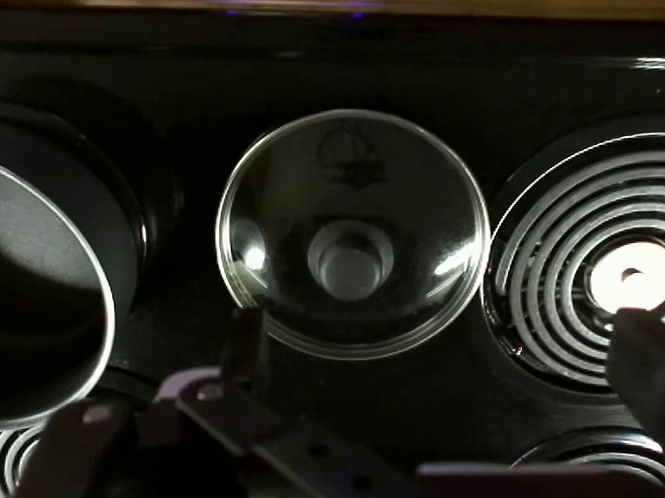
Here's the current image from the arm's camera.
Question: What's the camera's distance to the surface at (473, 322)?
Answer: Approximately 0.483 m

Question: Tell me the distance from the camera to the lid at (354, 194).
Answer: Approximately 0.443 m

Question: What's the range from the camera to the surface at (167, 105)?
Answer: Approximately 0.419 m

Question: How far from the camera would you say the surface at (90, 289) is?
Answer: Approximately 0.459 m

Question: Estimate the camera's range to the surface at (36, 393).
Answer: Approximately 0.428 m

Question: So how far away from us is the surface at (474, 328) in this picture?
Answer: Approximately 0.485 m

